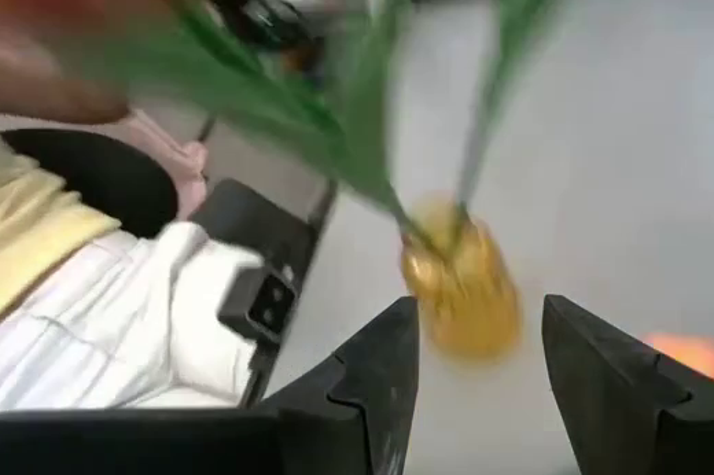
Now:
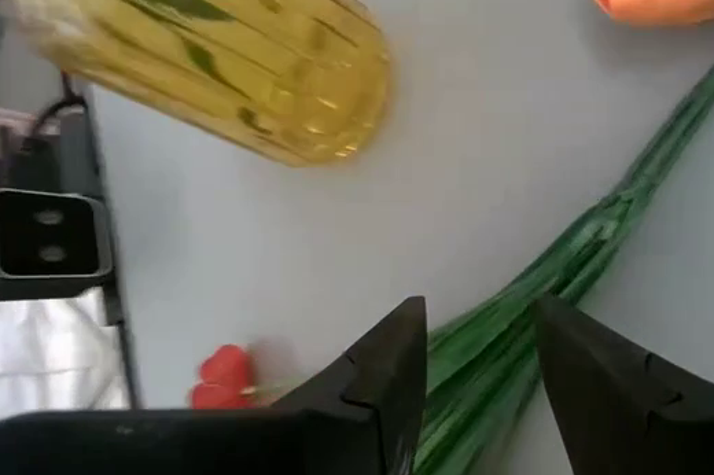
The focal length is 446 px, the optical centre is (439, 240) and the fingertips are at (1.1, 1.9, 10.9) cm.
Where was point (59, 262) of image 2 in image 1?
[268, 322]
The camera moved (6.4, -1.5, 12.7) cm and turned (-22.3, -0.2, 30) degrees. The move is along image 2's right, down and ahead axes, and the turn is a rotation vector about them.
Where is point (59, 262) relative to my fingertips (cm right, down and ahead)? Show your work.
In image 1: (268, 322)
Lens distortion: small
With the camera's turn undone = (268, 322) rotated by (22.3, 0.2, -30) degrees = (293, 227)
Disparity in x = 293 − 59 = 234 px
Pixels from centre = 293 − 439 = -146 px
Depth = (focal length × move right − pixels from centre × move ahead) ÷ disparity = (446 × 6.4 − (-146) × 12.7) ÷ 234 = (2854.4 − (-1854.2)) ÷ 234 = 4708.6 ÷ 234 = 20.1 cm
Right of the camera ≈ -17.4 cm
Down from the camera ≈ 1.0 cm
From the fingertips = (right, down, depth) − fingertips = (-17.4, 1.0, 20.1) − (1.1, 1.9, 10.9) = (-18.5, -0.9, 9.2) cm
If I closed now, would that point be between the fingertips? no
